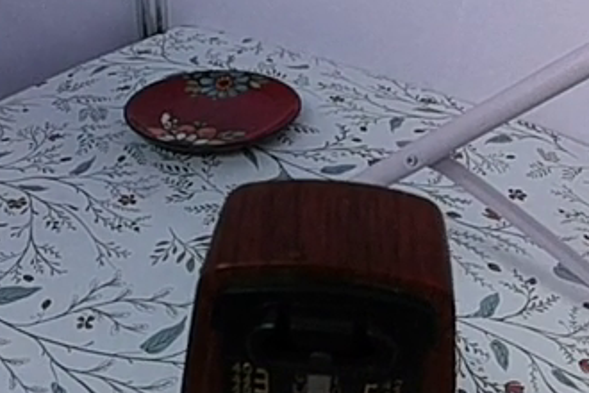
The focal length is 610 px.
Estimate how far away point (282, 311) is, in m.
0.09
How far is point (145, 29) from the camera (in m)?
0.78
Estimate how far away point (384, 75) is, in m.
0.65
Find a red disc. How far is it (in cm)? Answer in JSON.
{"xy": [199, 109], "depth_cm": 54.5}
